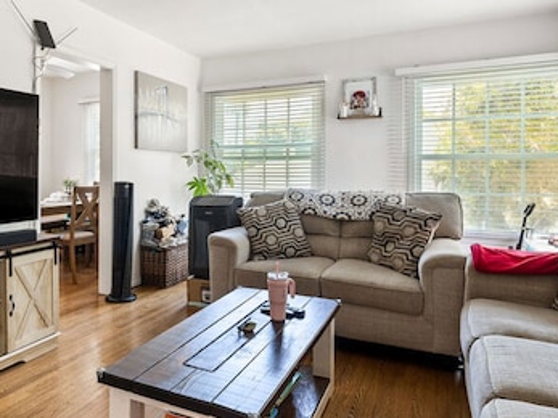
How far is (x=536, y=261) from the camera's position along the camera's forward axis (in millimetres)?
2434

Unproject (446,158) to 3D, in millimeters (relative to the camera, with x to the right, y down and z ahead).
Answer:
(1440, -475, 4283)

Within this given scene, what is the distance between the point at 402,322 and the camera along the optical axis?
2790 mm

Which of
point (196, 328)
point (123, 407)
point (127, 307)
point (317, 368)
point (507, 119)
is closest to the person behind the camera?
point (123, 407)

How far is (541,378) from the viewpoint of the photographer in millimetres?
1598

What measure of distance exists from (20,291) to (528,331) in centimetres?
243

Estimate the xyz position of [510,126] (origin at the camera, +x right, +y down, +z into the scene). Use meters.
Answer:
(1.89, -0.72, 4.13)

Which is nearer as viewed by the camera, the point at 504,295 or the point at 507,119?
the point at 504,295

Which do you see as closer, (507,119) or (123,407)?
(123,407)

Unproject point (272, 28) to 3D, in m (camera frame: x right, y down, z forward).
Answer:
(-0.08, -1.66, 3.95)

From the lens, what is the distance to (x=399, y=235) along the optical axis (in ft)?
10.4

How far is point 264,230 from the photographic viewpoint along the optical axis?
11.0 feet

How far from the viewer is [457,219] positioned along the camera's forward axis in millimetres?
3512

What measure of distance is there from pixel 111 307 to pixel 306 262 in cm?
158

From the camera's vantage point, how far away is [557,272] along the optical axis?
2415 millimetres

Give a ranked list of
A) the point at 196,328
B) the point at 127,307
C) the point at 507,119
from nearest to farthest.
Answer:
the point at 196,328, the point at 127,307, the point at 507,119

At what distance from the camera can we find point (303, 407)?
201 centimetres

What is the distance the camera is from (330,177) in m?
4.53

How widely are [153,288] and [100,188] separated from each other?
42.0 inches

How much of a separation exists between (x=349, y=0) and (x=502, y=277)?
2211mm

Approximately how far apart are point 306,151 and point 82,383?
10.4 feet

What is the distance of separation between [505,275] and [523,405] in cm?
112

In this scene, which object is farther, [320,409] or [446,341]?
[446,341]
